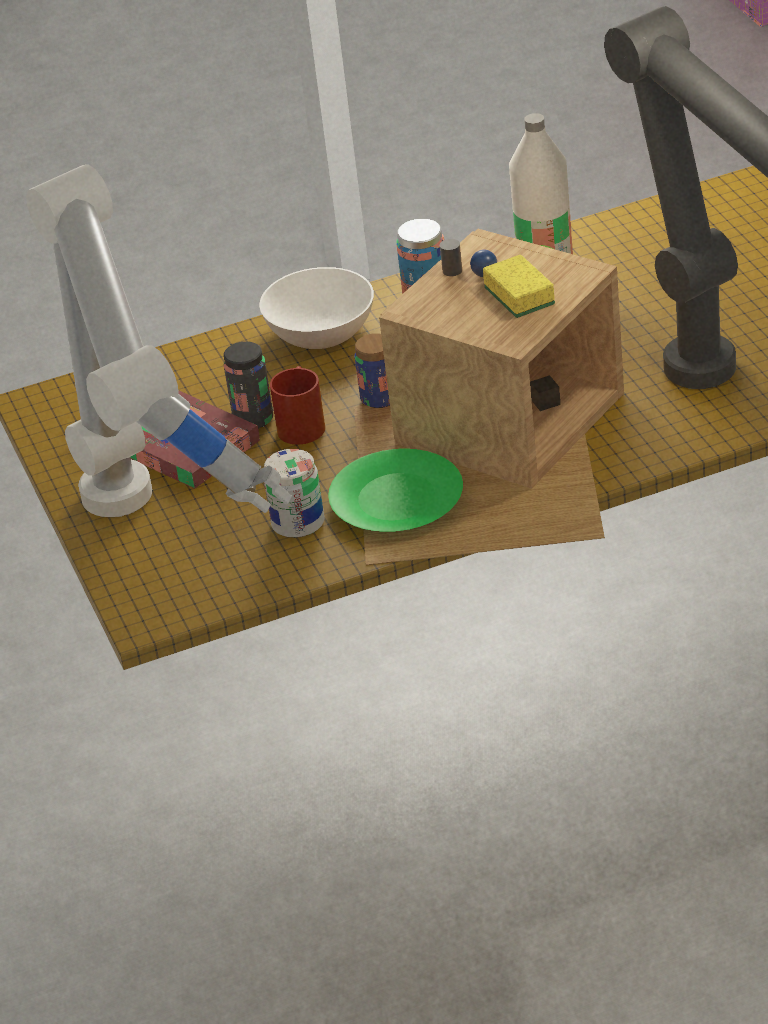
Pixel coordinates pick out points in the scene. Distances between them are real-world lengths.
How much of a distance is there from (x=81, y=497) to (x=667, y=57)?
104.8cm

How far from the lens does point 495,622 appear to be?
4.59m

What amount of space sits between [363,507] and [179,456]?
0.984 ft

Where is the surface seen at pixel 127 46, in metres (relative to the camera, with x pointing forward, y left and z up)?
(6.426, 0.626, 1.136)

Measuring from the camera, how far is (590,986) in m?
3.91

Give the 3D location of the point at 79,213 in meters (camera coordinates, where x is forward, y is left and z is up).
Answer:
(3.459, 0.400, 0.392)

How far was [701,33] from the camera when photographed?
20.275 ft

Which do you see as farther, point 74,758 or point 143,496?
point 74,758

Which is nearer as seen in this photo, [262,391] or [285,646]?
[262,391]

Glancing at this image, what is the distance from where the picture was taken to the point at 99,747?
443.7cm

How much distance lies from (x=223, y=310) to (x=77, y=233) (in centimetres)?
202.3

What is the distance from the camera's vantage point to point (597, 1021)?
385.7 centimetres

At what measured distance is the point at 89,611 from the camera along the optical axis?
472.5 cm

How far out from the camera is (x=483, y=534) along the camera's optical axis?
3698 mm

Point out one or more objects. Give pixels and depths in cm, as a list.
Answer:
- plate (395, 490): 379.2 cm
- cube (545, 393): 386.9 cm

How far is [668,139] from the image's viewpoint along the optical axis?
146.99 inches

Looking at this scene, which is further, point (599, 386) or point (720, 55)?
point (720, 55)

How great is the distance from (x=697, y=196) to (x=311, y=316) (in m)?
0.70
